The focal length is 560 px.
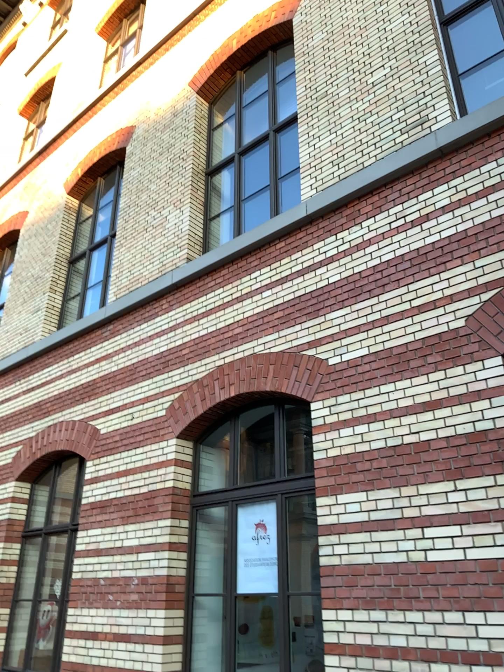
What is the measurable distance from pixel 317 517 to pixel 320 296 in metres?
1.86

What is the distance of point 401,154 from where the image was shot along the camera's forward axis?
483cm

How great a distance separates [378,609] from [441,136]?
365 centimetres

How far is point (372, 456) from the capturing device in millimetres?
4109

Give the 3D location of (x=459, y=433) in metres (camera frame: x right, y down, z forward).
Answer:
(1.40, 0.70, 3.74)

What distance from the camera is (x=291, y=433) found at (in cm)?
497

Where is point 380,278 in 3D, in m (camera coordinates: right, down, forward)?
(1.08, -0.42, 4.62)

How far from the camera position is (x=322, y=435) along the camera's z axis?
4492 mm

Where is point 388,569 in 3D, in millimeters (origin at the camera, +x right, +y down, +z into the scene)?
(927, 1621, 3756)

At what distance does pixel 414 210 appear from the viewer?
4602 millimetres

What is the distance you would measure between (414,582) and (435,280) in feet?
7.02

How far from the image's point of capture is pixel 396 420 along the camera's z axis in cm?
409

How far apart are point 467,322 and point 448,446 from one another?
88 cm

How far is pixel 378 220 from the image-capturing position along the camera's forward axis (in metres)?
4.81

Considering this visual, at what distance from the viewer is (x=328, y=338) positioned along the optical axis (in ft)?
15.6

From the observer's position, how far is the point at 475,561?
3.41m

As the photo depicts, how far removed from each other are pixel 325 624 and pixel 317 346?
6.96ft
